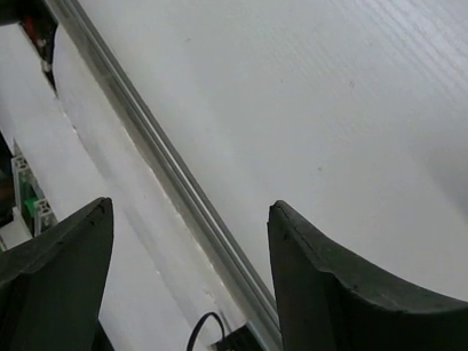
Along where the gripper points, the separation between its tips and the metal rail near (223, 248) is 5 inches.
